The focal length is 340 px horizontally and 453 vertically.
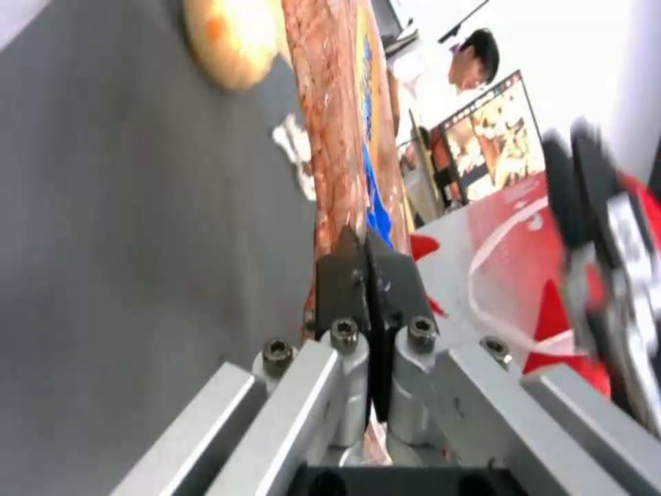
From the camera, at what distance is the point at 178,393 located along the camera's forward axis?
0.547 ft

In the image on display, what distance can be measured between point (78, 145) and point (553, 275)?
1.217 ft

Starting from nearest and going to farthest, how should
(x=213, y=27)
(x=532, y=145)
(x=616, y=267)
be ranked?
(x=616, y=267), (x=213, y=27), (x=532, y=145)

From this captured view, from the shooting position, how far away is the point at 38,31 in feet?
0.539

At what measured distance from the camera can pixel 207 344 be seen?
0.190 meters

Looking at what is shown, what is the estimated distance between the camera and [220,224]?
23.0cm

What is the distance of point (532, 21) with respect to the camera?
310.5 centimetres

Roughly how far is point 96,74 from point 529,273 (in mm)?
369

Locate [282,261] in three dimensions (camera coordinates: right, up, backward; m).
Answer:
(-0.040, -0.007, -0.281)

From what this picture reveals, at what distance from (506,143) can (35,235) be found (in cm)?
160.3

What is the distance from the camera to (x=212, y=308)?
20.1 centimetres

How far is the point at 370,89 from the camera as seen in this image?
16.0 cm

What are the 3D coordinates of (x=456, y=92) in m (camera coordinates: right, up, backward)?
(0.710, 0.663, -1.884)

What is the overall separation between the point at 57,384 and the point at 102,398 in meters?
0.017

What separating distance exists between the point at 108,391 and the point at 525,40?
12.936 feet

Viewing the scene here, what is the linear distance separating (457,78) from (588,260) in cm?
189.9

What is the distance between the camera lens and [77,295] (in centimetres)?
14.2

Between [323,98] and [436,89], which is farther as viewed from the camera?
[436,89]

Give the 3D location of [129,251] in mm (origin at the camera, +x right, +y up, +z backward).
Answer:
(-100, -1, -168)

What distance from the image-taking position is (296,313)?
0.894 ft

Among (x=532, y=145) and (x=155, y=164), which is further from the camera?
(x=532, y=145)

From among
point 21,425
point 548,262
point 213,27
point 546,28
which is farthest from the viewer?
point 546,28

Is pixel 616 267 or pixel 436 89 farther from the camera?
pixel 436 89
